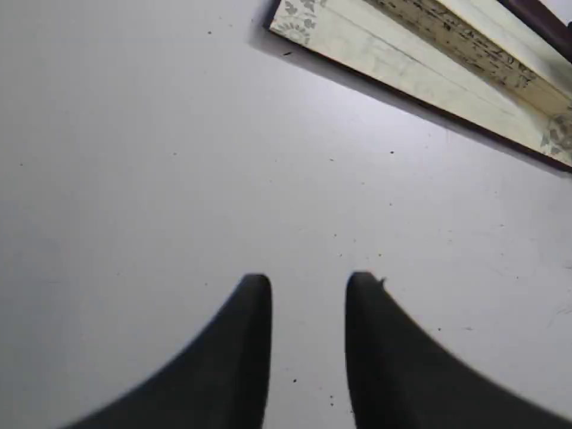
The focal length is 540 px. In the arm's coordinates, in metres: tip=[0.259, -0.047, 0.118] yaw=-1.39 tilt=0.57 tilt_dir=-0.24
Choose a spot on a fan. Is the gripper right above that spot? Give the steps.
Fan: pixel (434, 53)
Where the gripper would land: (227, 292)
Error right in the picture ≈ 0.122 m
Error up in the picture ≈ 0.136 m
Picture right, in the arm's axes = (cos(yaw), sin(yaw)) = (cos(-1.39), sin(-1.39)) = (0.180, -0.984)
Picture up, in the arm's axes = (-sin(yaw), cos(yaw)) = (0.984, 0.180)
Move = error right · picture right + error up · picture up = 0.122 · (0.180, -0.984) + 0.136 · (0.984, 0.180) = (0.156, -0.096) m
Target = tip + move = (0.259, -0.047) + (0.156, -0.096) = (0.415, -0.143) m
Length of the move = √(0.156² + (-0.096)²) = 0.183 m
Lined up (within 0.02 m)? 0.183 ≥ 0.02, so no
